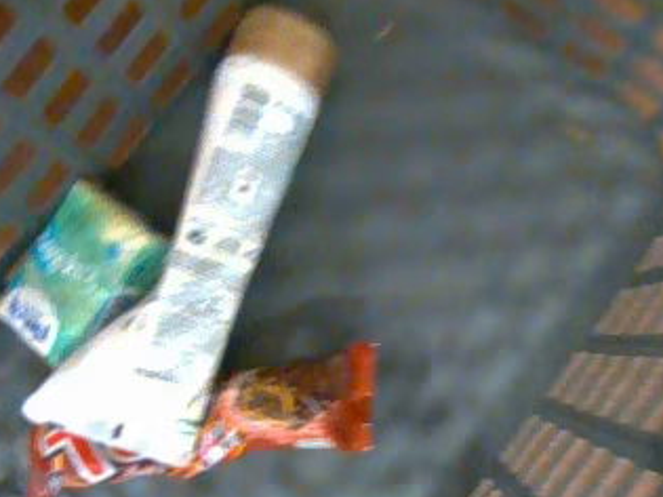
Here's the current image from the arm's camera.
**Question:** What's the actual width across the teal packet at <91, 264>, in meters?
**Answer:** About 0.051 m across.

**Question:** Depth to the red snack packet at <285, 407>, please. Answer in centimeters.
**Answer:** About 30.5 cm.

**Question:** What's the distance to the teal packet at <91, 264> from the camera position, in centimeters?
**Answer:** Its depth is about 29.6 cm.

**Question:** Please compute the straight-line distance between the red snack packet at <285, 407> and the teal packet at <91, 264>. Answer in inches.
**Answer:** My estimate is 4.1 in.

